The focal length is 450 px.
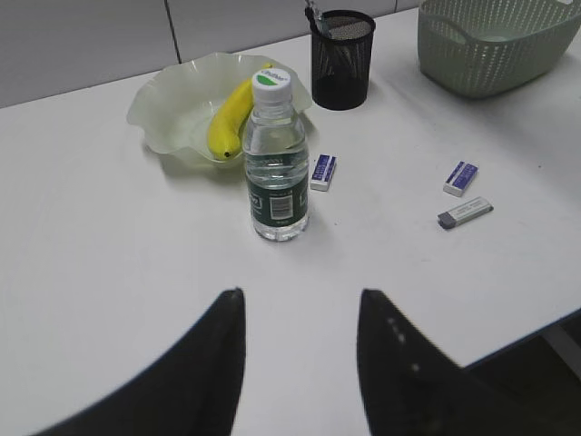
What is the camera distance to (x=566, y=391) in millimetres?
904

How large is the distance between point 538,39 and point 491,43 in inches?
2.60

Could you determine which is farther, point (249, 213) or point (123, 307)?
point (249, 213)

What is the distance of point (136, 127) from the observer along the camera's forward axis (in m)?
0.588

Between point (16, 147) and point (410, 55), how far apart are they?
0.564m

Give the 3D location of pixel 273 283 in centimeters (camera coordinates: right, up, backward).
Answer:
(-1.6, -7.7, -41.2)

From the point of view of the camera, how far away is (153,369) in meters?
0.080

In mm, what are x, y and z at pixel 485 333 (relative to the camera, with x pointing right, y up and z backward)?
(160, -110, -372)

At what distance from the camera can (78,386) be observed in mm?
354

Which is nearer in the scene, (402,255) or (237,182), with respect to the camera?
(402,255)

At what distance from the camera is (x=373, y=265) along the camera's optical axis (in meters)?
0.423

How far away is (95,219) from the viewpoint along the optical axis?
47.7 cm

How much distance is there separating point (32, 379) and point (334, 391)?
0.788 ft

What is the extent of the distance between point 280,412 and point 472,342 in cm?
16.4

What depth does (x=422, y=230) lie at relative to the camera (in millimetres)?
450

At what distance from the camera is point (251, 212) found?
0.434 meters

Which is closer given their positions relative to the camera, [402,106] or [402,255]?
[402,255]

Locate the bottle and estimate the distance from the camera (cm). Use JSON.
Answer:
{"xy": [277, 163], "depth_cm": 36.7}
